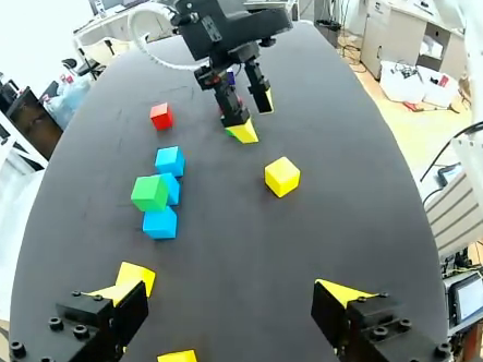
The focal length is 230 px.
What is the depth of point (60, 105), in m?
1.484
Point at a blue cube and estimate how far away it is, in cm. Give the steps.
Location: (158, 224)
Edges: (143, 222), (177, 222)
Apparent size = 177 - 143 = 34 px
Actual size: about 4.0 cm
Depth = focal length * actual size / apparent size = 230 * 4.0 / 34 = 27.1 cm
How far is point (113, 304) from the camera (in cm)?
7.7
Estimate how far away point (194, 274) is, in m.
0.245
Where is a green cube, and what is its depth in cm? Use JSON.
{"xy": [148, 196], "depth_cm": 23.3}
